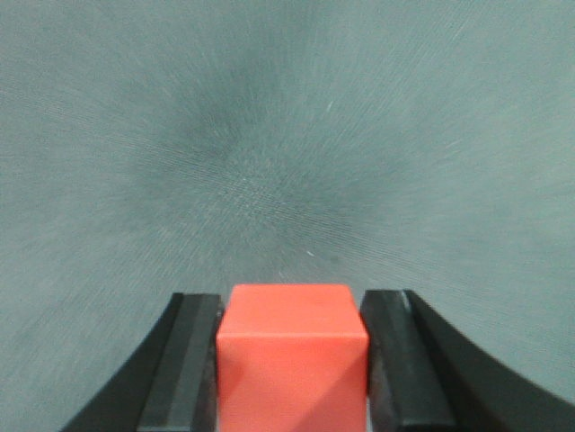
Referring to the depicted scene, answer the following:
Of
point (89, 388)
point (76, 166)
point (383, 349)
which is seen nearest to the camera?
point (383, 349)

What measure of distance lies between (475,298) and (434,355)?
0.18 meters

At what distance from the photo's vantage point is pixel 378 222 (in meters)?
0.25

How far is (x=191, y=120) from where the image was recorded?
259 mm

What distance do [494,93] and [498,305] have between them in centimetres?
12.5

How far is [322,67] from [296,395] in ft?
0.69

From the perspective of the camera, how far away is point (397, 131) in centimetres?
26.4

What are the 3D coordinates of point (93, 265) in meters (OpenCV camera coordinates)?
(-0.104, 0.035, 0.241)

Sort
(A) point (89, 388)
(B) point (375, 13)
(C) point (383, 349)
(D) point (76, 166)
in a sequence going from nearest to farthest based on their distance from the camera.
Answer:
(C) point (383, 349)
(A) point (89, 388)
(D) point (76, 166)
(B) point (375, 13)

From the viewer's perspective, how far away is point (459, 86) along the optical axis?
27.1 centimetres

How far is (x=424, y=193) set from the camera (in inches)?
10.17

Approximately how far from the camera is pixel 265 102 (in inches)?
10.37

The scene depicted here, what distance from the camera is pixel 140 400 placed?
2.97 inches

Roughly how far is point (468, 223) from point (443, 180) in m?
0.03

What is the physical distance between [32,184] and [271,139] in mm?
134

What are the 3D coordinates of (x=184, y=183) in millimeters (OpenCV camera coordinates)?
(-58, -10, 252)

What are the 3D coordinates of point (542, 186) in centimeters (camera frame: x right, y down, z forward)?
(14.8, -0.8, 26.3)

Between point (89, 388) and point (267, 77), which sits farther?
point (267, 77)

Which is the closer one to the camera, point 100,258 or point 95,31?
point 100,258

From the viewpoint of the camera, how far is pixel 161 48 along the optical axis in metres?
0.27

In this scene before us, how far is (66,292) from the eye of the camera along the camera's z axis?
23.8cm

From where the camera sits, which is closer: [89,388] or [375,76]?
[89,388]

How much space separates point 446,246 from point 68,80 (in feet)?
0.78
